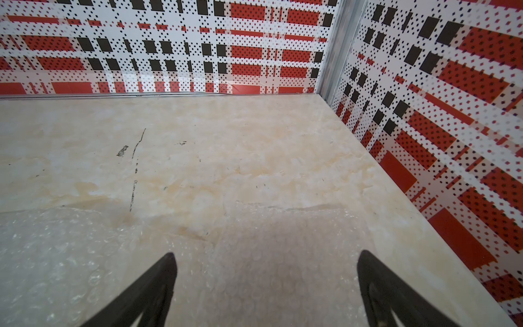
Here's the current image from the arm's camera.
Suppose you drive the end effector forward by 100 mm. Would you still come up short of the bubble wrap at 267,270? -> no
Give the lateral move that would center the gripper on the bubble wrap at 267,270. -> right by 5 mm
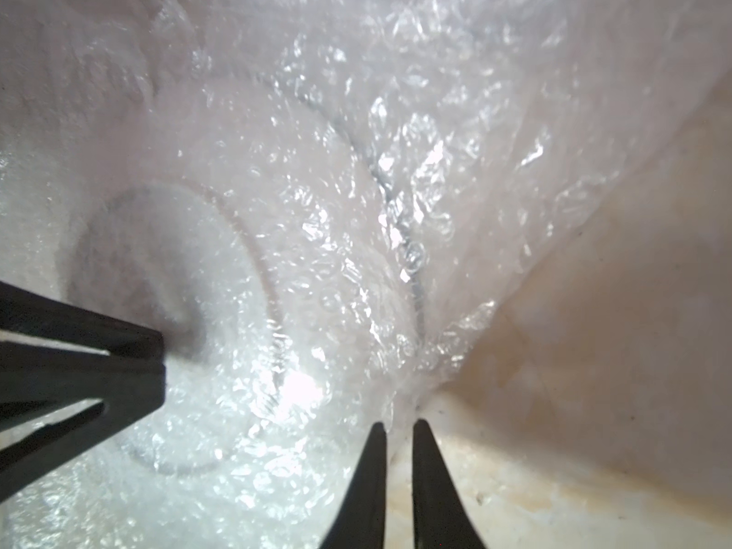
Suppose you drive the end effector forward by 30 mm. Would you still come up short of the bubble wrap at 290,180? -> yes
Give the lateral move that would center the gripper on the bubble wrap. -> left by 38 mm
